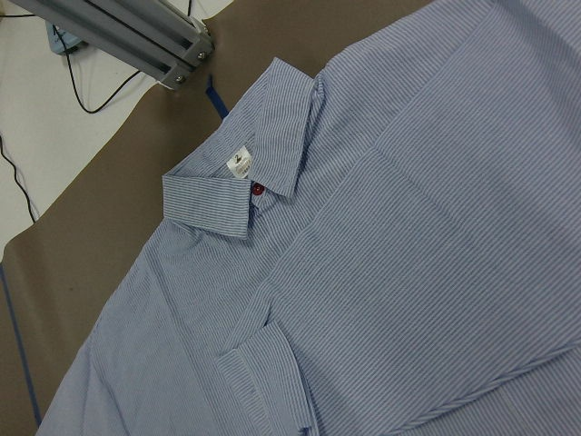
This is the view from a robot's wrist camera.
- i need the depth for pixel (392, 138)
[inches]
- Pixel (392, 138) sits about 12.3 in away.
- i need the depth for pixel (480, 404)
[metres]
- Approximately 0.261 m.
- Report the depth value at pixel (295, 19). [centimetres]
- Somewhere near 37.5 cm.
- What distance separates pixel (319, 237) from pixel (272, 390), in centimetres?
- Straight line: 12.5 cm.
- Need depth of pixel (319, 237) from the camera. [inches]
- 13.1 in from the camera.
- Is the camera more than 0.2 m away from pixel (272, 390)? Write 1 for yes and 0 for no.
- 1
